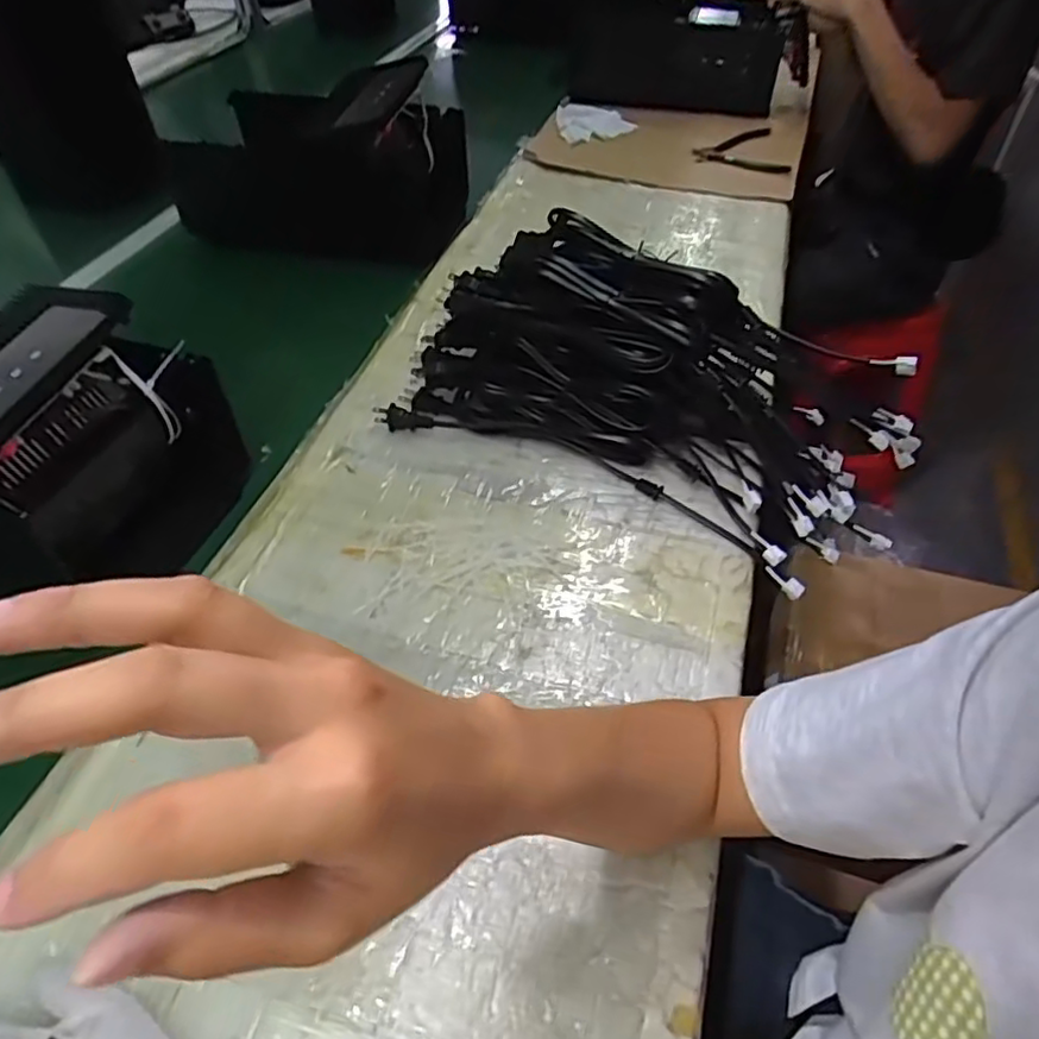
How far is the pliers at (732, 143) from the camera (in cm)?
112.6
